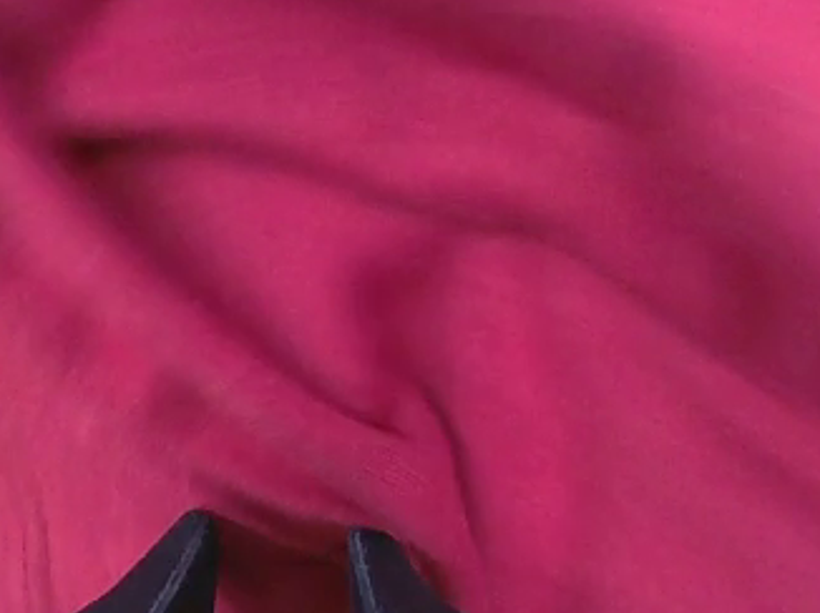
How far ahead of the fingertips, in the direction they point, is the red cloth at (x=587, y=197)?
1.2in

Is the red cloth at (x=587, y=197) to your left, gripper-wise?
No

